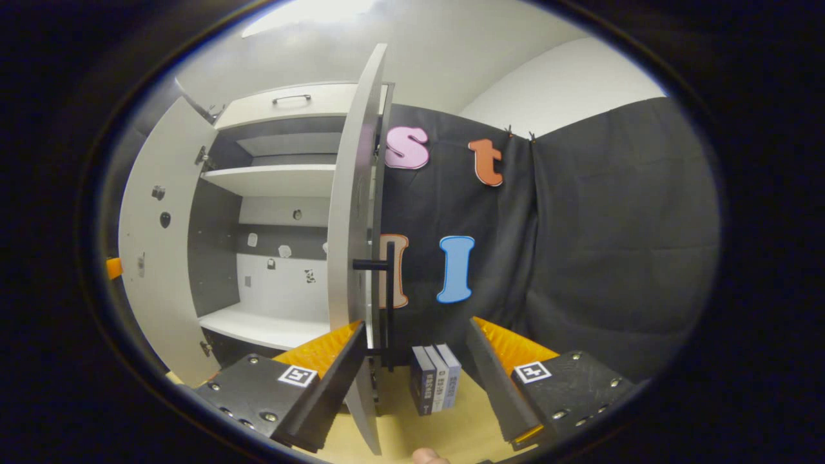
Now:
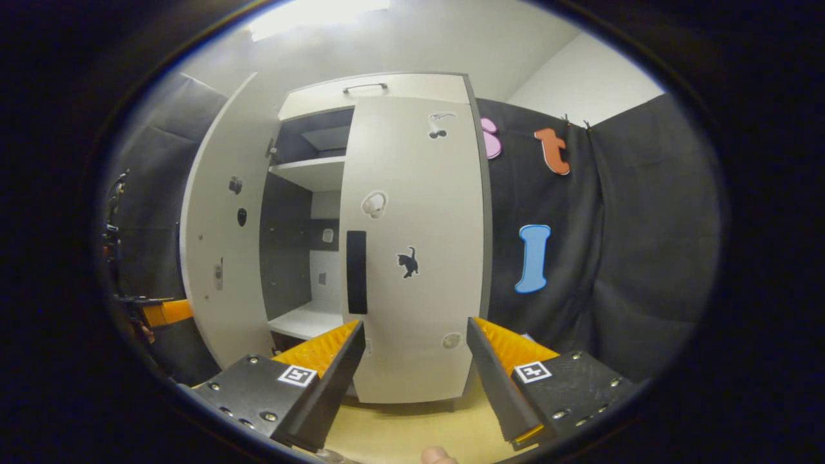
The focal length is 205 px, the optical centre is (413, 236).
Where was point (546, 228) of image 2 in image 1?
[470, 239]
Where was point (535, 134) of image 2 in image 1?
[469, 145]
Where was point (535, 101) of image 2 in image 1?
[481, 112]
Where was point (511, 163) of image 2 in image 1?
[437, 173]
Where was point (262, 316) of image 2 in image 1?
[191, 313]
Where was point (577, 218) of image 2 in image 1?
[506, 230]
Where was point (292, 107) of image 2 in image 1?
[230, 116]
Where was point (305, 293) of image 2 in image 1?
[232, 294]
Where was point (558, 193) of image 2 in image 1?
[486, 205]
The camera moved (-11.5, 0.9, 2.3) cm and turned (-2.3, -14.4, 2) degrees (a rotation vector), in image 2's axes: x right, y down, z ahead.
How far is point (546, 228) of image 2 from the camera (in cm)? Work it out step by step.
Match in image 1: (470, 239)
Lens distortion: too large to triangulate
Estimated depth ≈ 72.8 cm
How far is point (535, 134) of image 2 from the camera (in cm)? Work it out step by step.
Match in image 1: (469, 145)
Lens distortion: too large to triangulate
Estimated depth ≈ 70.4 cm
